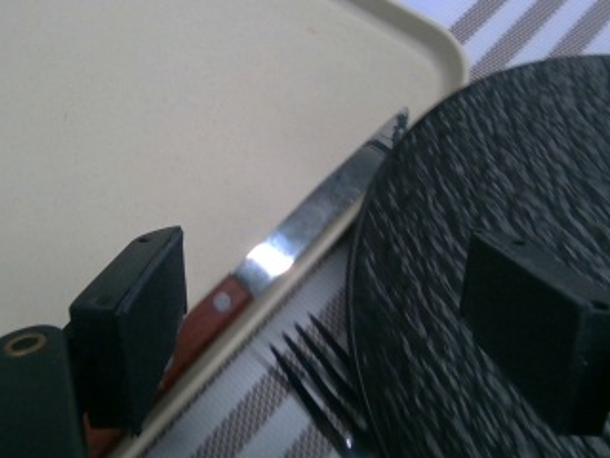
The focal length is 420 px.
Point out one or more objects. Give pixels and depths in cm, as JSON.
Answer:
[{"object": "dark plate", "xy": [551, 212], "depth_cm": 15.8}]

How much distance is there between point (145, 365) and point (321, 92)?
156mm

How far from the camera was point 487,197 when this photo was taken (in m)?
0.158

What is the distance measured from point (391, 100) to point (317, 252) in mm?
84

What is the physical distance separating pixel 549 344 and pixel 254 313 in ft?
0.335

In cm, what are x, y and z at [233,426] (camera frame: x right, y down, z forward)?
(-2.5, 6.9, 14.3)

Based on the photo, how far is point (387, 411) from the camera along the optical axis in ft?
0.407

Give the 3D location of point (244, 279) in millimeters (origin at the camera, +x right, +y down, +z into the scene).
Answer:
(-24, 20, 161)

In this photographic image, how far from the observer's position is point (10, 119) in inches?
7.56

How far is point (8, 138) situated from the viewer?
188 millimetres

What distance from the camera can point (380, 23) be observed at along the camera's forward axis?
0.684 feet

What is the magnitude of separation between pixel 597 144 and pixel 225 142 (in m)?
0.152

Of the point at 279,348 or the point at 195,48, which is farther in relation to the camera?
the point at 195,48

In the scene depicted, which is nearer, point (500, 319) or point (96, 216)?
point (500, 319)

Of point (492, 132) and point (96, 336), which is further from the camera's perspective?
point (492, 132)

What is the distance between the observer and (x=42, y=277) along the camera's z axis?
162 millimetres

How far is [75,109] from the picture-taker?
0.194m

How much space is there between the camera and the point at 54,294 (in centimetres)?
16.0
